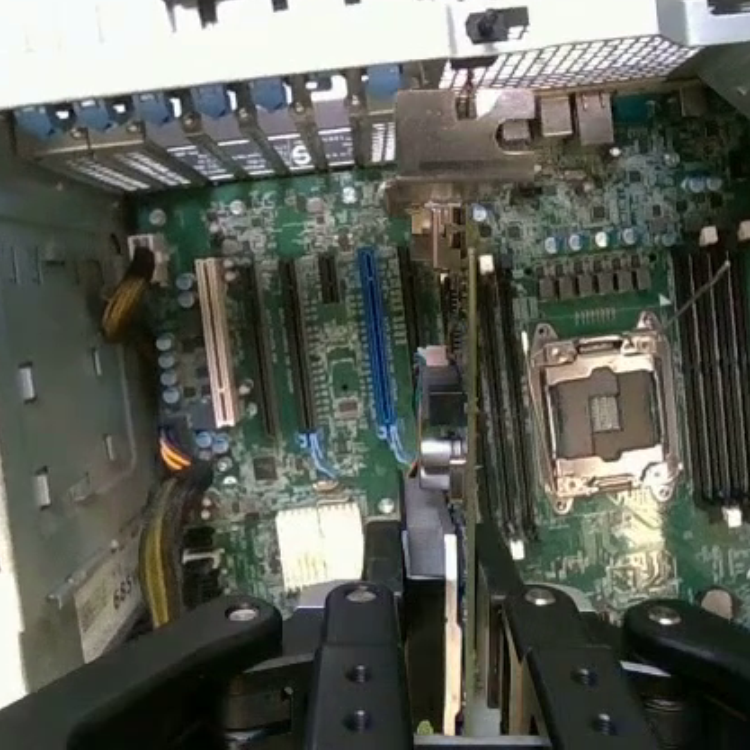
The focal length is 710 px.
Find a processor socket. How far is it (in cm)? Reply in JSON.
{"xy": [601, 389], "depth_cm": 37.3}
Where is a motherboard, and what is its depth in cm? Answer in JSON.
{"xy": [297, 319], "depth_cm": 35.9}
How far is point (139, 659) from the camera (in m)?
0.095
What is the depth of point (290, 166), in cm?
34.3
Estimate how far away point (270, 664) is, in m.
0.106
